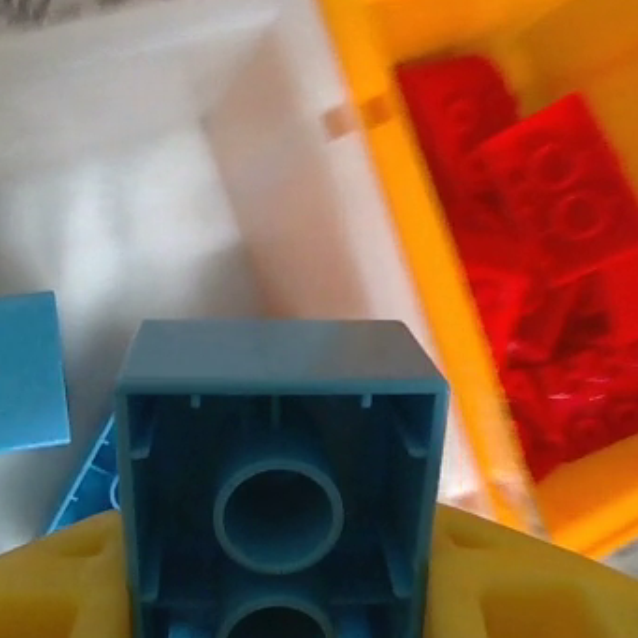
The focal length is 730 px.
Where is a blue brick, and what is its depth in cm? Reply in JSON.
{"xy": [279, 442], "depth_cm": 7.2}
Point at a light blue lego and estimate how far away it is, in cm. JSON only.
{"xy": [4, 339], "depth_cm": 14.9}
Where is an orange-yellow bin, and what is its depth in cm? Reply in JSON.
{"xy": [612, 4], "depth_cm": 21.5}
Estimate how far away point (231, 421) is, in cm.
7.8
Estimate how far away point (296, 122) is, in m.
0.16
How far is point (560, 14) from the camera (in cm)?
23.4
